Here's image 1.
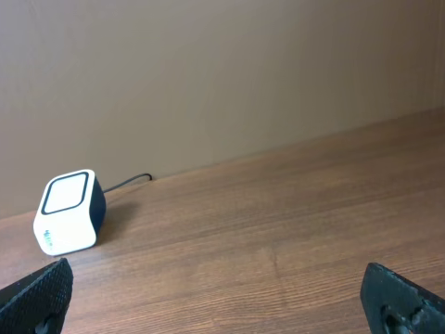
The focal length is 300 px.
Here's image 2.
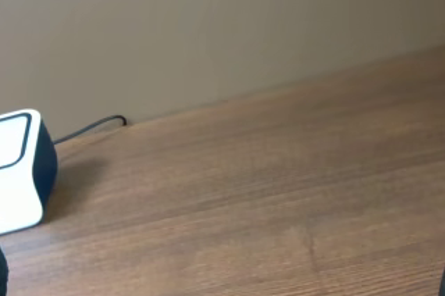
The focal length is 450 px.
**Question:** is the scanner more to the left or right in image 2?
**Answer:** left

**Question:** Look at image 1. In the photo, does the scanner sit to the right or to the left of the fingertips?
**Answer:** left

